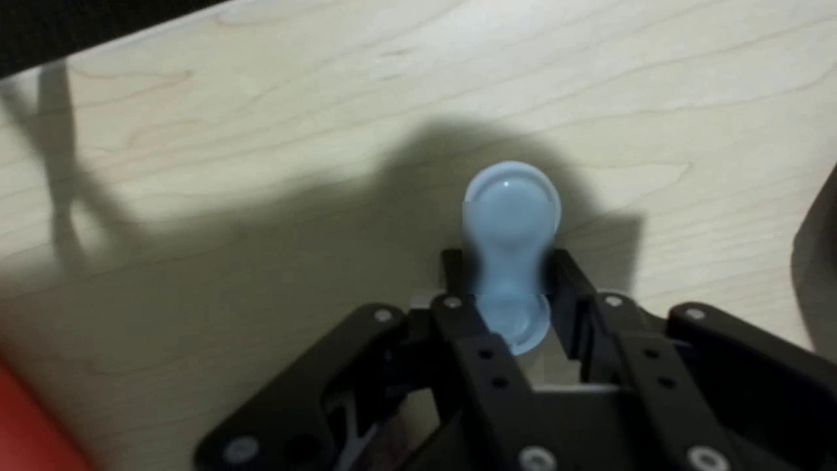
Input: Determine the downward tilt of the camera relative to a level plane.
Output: 71°.
